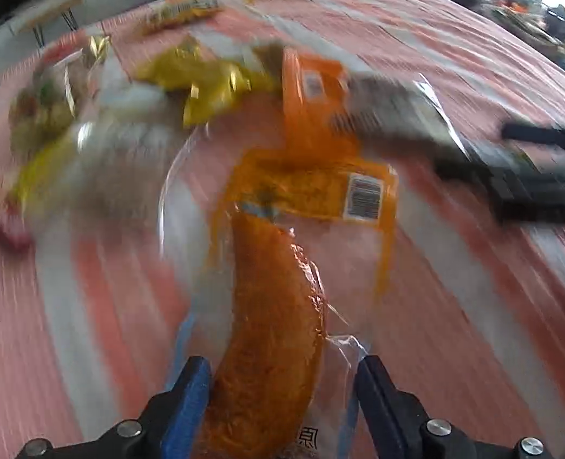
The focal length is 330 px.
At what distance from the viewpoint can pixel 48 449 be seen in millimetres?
57

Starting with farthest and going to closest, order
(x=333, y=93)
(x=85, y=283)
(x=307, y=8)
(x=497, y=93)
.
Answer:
(x=307, y=8) → (x=497, y=93) → (x=333, y=93) → (x=85, y=283)

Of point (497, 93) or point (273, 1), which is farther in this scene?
point (273, 1)

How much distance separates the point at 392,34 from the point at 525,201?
0.306 metres

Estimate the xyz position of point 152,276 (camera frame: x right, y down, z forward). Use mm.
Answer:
(-66, 22, 161)

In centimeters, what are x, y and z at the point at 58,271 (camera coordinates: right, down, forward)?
(-12.9, 1.9, 16.2)

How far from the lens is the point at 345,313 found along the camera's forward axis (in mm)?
148

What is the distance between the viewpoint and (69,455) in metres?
0.059

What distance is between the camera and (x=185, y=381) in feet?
0.303

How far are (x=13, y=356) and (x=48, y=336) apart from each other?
0.086 ft

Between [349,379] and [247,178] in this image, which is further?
[247,178]

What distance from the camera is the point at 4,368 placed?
121mm

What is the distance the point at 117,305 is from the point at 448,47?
45.8 cm

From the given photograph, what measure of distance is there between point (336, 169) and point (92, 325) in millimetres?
153

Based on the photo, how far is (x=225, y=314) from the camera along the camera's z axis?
0.453ft

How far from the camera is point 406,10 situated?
446 mm

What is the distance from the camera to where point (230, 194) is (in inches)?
7.11
